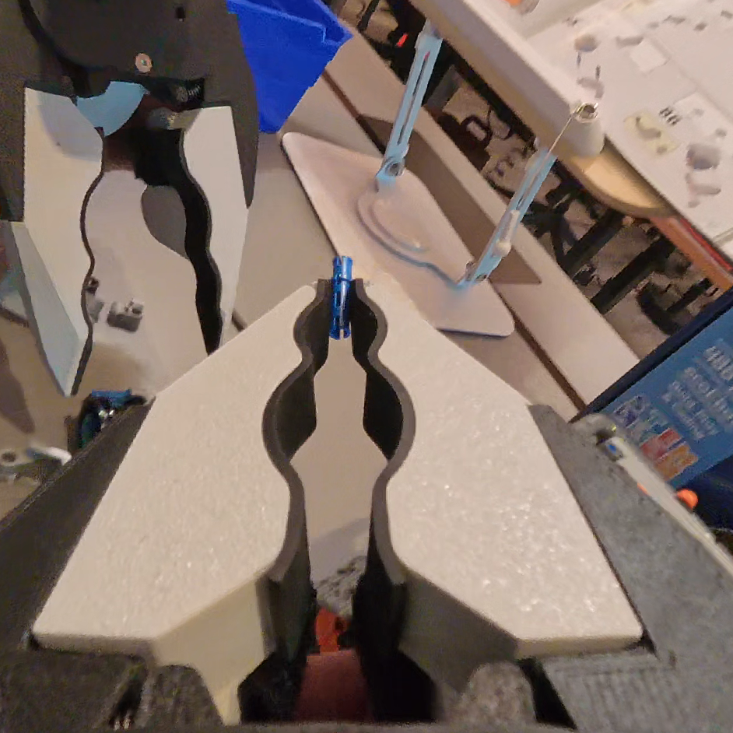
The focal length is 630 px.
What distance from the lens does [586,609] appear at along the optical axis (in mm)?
68

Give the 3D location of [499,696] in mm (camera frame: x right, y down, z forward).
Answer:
(12, 30, 60)

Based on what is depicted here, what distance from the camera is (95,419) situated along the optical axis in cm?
25.0

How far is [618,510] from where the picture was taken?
0.080m

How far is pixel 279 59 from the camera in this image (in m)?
0.458

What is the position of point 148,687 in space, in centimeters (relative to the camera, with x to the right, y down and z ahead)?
(-2.1, 3.0, 5.9)

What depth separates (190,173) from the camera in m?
0.230

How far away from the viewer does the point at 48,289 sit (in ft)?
0.664

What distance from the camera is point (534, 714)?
0.195 feet

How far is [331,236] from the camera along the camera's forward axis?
0.466m

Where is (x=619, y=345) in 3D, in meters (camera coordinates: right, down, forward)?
(0.253, -0.024, 0.643)

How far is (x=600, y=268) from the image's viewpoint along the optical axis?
2.973 m
